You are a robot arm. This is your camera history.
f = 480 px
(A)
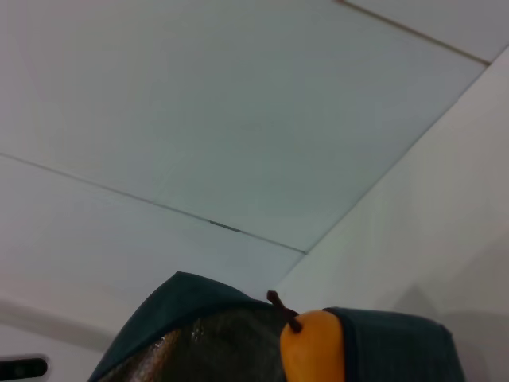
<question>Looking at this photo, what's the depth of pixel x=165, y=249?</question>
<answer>approx. 28.7 in</answer>
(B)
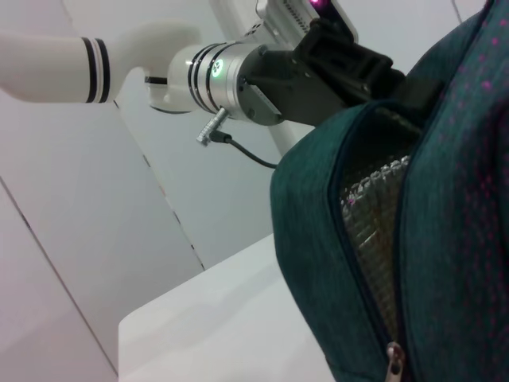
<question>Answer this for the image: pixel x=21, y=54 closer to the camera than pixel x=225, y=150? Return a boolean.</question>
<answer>true</answer>
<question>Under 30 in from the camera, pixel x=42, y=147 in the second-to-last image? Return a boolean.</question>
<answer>true</answer>
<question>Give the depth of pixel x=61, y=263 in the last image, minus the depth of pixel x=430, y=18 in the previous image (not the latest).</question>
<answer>40.2 in</answer>
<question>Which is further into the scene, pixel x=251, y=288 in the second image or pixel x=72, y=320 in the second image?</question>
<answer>pixel x=72, y=320 in the second image</answer>
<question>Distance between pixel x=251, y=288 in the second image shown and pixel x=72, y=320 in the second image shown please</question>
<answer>approx. 39.8 in</answer>
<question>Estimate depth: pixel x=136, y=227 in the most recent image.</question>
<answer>approx. 56.3 in</answer>
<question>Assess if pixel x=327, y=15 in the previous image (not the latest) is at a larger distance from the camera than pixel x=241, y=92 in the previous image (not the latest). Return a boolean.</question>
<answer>false</answer>
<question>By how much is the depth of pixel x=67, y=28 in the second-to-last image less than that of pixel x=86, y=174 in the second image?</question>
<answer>38.2 in</answer>
